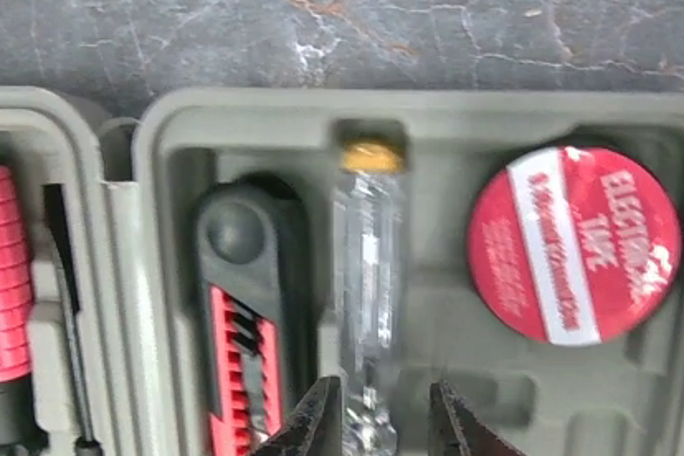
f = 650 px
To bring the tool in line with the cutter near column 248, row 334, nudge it left.
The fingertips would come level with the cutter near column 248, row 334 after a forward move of 1.1 cm.
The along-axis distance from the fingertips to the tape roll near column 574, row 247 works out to 1.3 cm.
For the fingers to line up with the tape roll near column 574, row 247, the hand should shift 3.9 cm right.
